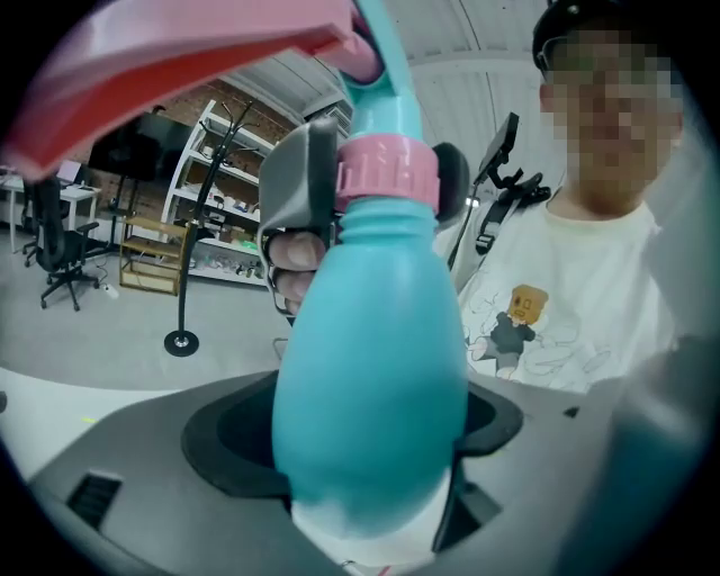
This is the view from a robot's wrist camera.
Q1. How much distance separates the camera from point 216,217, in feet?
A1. 5.9

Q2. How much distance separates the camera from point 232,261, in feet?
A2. 6.9

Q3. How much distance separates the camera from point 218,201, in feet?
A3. 5.0

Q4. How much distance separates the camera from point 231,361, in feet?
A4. 4.0

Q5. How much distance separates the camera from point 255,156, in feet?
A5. 6.1

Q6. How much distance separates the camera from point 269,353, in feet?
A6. 5.0

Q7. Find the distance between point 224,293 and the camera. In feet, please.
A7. 6.2

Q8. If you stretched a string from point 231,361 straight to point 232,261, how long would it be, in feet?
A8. 5.1

